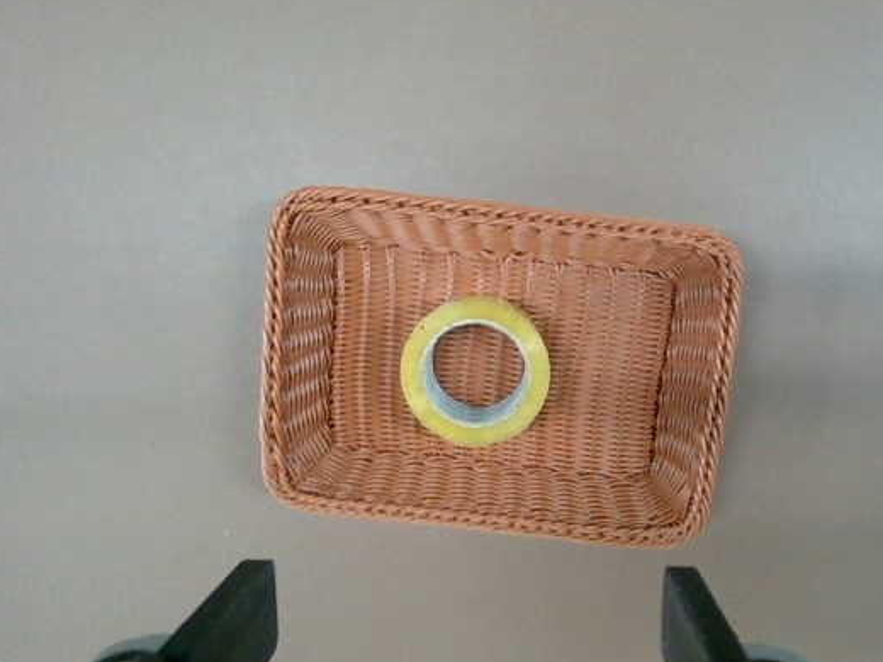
[request] Is the basket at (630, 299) positioned to the left or right of the gripper in this frame?
[reply] Right, that's it.
[request] Does the TCP fall short of the basket after 70 cm along its heading?
[reply] No.
